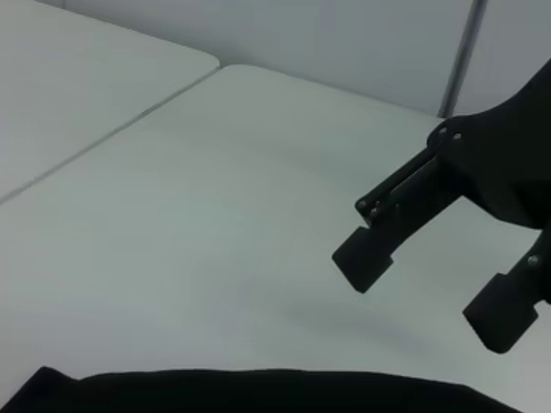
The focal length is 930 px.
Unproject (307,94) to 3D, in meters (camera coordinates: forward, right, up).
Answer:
(0.794, 0.027, 0.095)

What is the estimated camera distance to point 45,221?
51.7 cm

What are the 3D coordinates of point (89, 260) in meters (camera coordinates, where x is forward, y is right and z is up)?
(0.492, -0.099, -0.029)

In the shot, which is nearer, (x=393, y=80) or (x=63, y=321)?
(x=63, y=321)

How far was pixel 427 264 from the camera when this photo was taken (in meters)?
0.564

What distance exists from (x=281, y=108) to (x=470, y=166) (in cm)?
36.5

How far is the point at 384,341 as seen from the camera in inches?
18.92

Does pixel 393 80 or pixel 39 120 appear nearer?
pixel 39 120

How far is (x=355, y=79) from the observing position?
0.820m

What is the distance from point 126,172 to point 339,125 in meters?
0.214

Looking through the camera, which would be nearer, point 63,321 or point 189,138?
point 63,321

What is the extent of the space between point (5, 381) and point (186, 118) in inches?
13.15

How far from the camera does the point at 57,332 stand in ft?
1.412

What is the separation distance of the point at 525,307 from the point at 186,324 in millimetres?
168

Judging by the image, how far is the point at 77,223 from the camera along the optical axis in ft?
1.716

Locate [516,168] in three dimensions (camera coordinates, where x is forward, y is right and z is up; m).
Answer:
(0.384, 0.095, 0.015)

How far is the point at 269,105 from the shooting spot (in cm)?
75.2

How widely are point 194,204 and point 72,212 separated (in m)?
0.078

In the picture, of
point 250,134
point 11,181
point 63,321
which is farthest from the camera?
point 250,134

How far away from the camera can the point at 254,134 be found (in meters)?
0.691

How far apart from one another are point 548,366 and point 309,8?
1.365ft

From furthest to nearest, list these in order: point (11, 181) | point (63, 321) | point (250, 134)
point (250, 134), point (11, 181), point (63, 321)

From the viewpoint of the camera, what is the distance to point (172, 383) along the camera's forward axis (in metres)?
0.389
